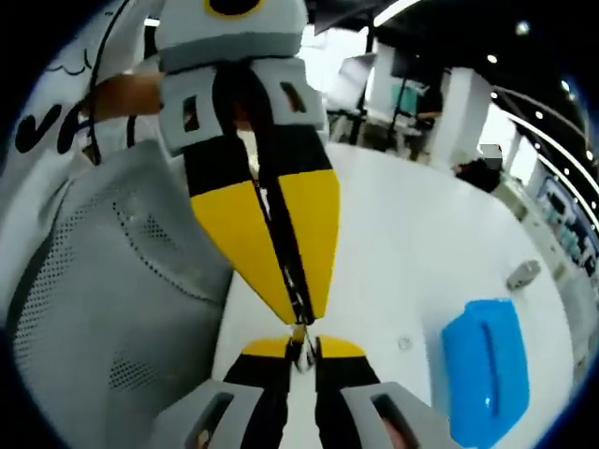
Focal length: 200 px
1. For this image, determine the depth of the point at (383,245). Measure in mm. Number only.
266
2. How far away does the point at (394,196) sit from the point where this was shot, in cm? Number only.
37.7
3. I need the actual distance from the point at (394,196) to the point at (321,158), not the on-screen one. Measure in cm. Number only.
36.3
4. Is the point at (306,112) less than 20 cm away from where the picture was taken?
yes
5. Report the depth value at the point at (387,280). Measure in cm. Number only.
22.3
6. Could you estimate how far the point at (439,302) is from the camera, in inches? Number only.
8.0
